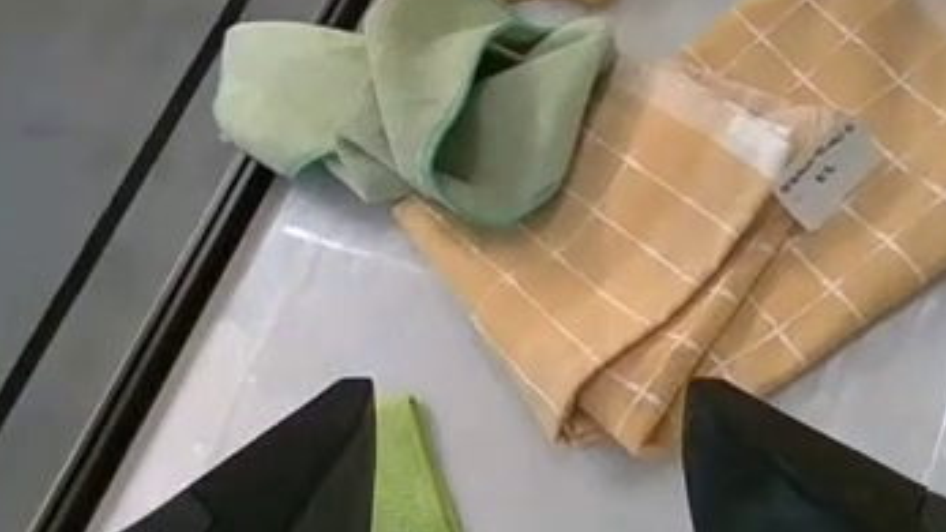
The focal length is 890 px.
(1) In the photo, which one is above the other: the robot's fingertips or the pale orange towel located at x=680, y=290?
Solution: The pale orange towel located at x=680, y=290.
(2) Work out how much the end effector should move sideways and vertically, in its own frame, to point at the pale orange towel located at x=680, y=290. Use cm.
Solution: 9.5cm right, then 9.9cm down.
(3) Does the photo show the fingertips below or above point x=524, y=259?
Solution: Below.
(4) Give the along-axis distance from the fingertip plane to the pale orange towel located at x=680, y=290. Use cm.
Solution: Approximately 30.0cm.
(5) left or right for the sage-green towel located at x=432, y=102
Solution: Left.
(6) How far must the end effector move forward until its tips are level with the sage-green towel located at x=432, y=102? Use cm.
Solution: Approximately 37.8cm.
